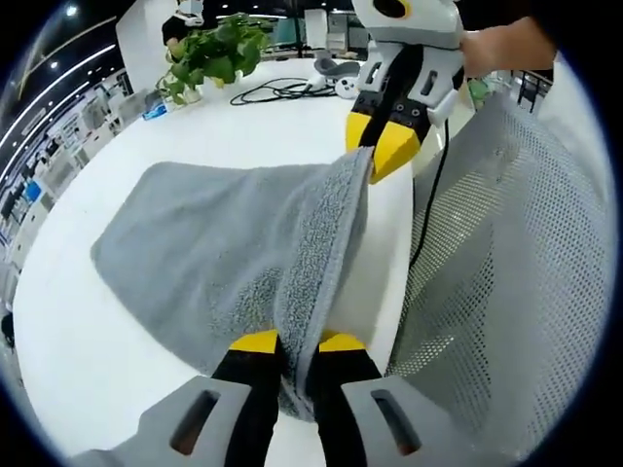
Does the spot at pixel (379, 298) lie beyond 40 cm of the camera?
no
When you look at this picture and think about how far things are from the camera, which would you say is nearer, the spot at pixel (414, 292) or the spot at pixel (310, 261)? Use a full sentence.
Of the spot at pixel (414, 292) and the spot at pixel (310, 261), nearest the camera position is the spot at pixel (310, 261).
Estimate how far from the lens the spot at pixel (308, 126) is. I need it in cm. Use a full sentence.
The spot at pixel (308, 126) has a depth from the camera of 33.0 cm.
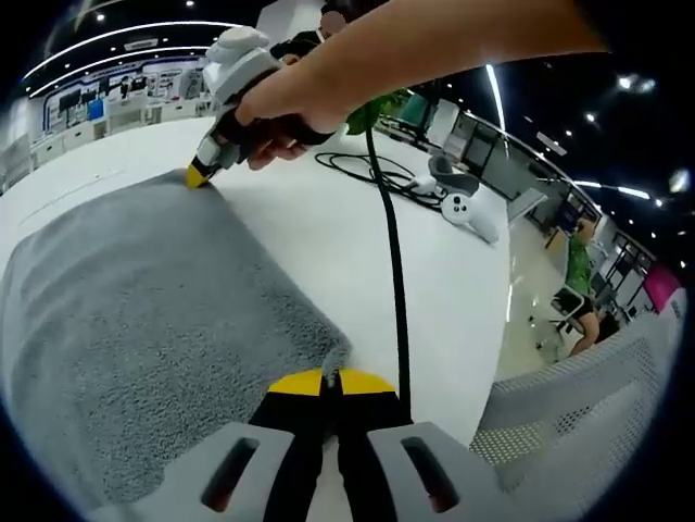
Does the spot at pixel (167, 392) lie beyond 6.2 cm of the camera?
yes
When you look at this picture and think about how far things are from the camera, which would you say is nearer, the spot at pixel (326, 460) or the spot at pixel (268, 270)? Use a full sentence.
Of the spot at pixel (326, 460) and the spot at pixel (268, 270), nearest the camera position is the spot at pixel (326, 460).
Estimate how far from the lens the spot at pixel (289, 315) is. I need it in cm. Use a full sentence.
The spot at pixel (289, 315) has a depth from the camera of 14.5 cm.
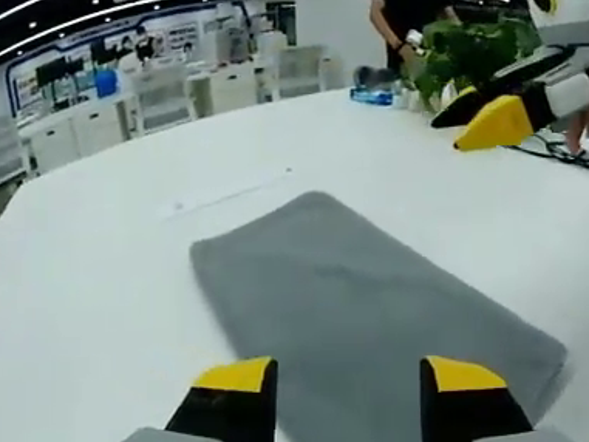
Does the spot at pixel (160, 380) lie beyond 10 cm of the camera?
yes
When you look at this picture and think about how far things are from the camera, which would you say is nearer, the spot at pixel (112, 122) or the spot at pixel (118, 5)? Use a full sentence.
Of the spot at pixel (112, 122) and the spot at pixel (118, 5), nearest the camera position is the spot at pixel (112, 122).
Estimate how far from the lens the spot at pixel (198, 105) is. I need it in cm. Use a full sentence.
The spot at pixel (198, 105) has a depth from the camera of 263.3 cm.
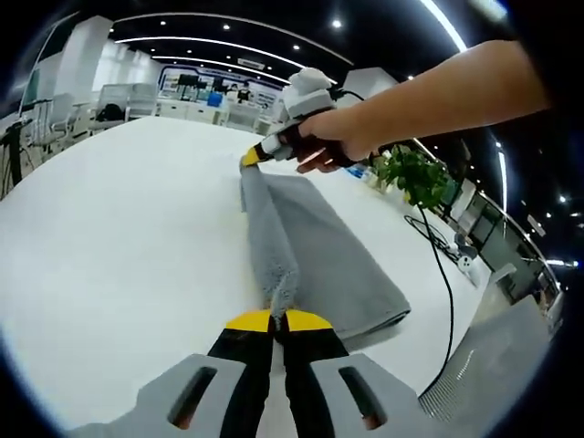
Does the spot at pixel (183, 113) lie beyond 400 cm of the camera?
no
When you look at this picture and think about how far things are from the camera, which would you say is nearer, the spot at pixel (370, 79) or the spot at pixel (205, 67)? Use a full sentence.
Of the spot at pixel (370, 79) and the spot at pixel (205, 67), nearest the camera position is the spot at pixel (370, 79).
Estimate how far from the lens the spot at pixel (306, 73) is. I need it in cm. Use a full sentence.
The spot at pixel (306, 73) has a depth from the camera of 21.1 cm.
